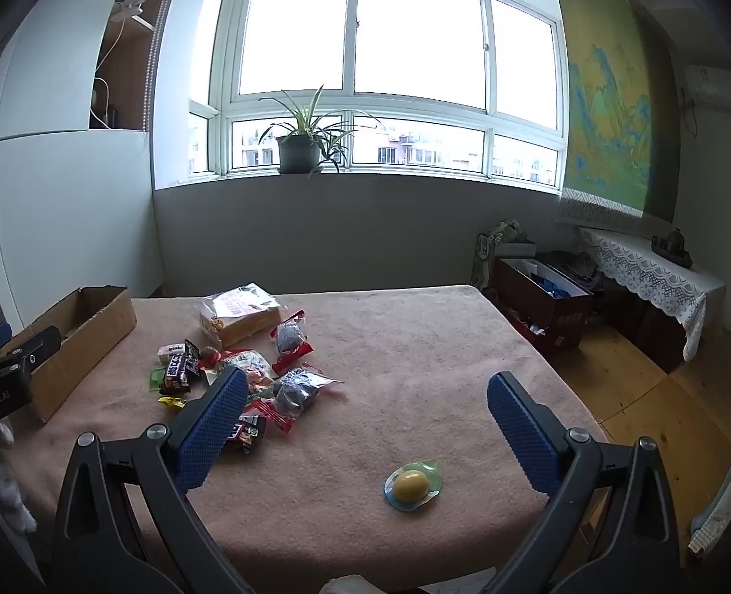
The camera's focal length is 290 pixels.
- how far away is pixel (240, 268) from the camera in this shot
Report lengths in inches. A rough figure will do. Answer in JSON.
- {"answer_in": 35}
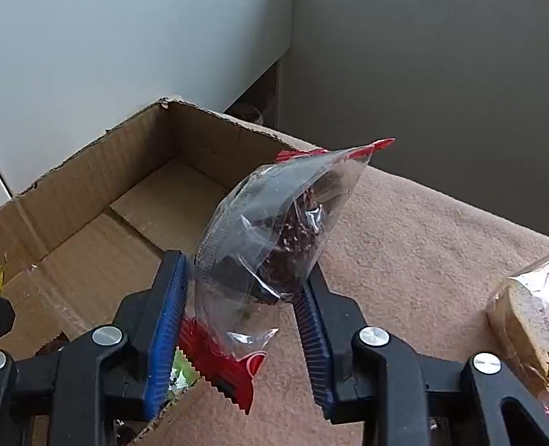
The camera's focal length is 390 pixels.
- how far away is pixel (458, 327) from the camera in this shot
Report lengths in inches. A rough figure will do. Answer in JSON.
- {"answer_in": 10}
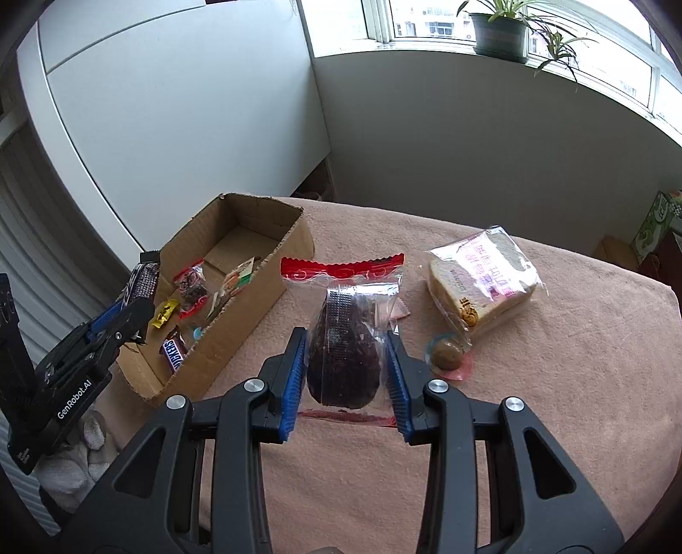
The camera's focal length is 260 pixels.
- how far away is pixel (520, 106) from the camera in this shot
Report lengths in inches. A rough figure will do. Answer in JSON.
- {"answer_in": 17}
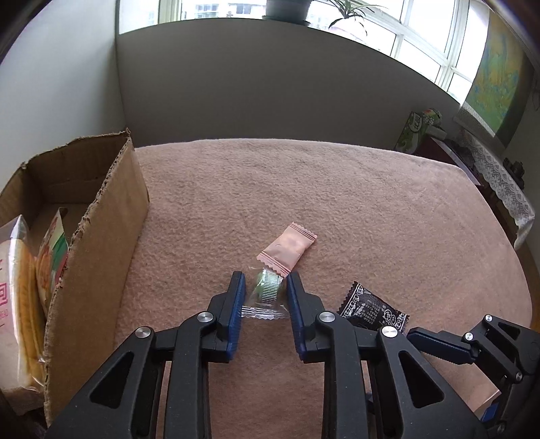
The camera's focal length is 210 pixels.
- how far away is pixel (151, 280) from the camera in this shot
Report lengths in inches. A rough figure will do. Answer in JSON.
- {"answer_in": 5}
